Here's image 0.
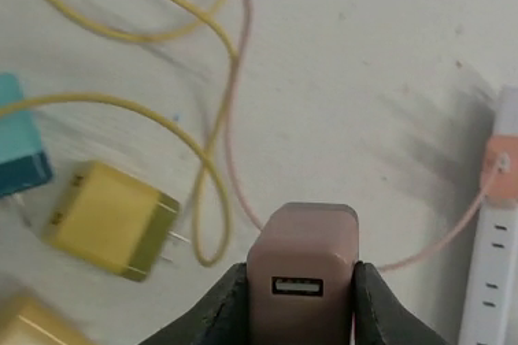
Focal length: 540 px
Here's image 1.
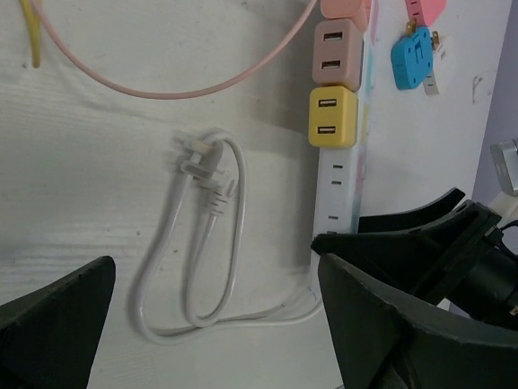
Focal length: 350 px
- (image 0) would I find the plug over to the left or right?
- left
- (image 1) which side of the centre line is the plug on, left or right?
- right
